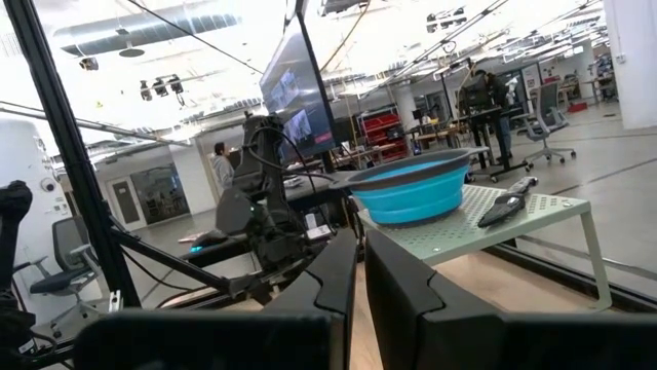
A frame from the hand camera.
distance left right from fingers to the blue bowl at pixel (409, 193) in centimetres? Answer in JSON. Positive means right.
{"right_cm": 9}
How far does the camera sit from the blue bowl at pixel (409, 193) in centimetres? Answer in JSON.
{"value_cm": 43}
